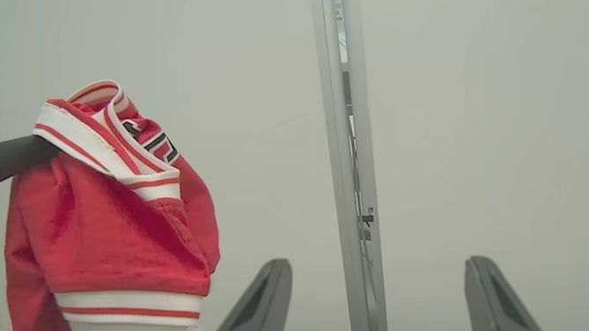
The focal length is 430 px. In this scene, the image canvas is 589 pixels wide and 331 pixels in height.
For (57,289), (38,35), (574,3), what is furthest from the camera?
(38,35)

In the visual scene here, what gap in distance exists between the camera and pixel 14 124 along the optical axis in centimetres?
105.5

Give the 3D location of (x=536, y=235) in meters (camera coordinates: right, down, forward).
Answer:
(0.394, 0.110, 0.650)

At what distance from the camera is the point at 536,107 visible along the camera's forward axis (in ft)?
2.09

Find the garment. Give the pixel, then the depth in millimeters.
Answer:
(111,233), 252 millimeters

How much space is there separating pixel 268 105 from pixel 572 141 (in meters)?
0.51

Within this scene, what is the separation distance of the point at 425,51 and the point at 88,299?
24.37 inches

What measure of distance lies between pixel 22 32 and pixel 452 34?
2.803ft

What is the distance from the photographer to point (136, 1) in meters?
0.90

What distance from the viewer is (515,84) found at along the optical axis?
64.9 cm

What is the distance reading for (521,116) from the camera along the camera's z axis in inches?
25.53

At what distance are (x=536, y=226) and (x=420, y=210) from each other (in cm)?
19.5

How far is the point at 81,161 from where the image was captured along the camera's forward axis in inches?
10.90

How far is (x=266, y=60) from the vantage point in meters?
0.81

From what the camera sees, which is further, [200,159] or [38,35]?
[38,35]

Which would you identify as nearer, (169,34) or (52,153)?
(52,153)

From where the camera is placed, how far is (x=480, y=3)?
662 mm

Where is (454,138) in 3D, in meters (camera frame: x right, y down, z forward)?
(0.262, -0.047, 0.696)
